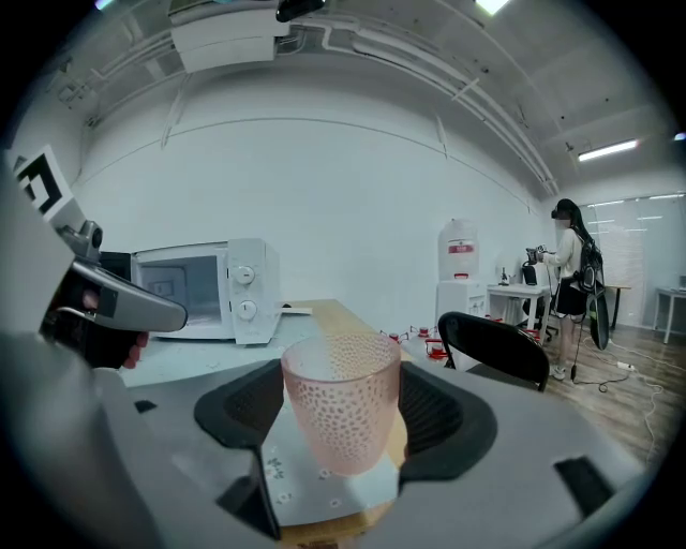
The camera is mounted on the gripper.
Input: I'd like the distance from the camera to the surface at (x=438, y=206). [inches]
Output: I'd estimate 47.4 in.
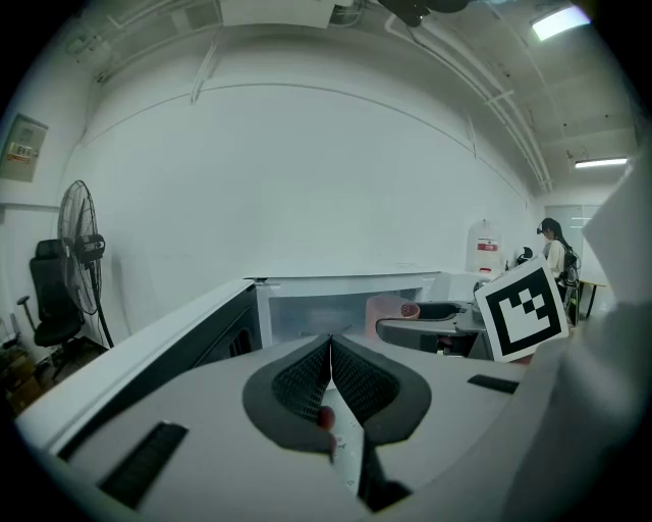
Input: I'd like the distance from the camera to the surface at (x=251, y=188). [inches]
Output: I'd estimate 27.5 in.
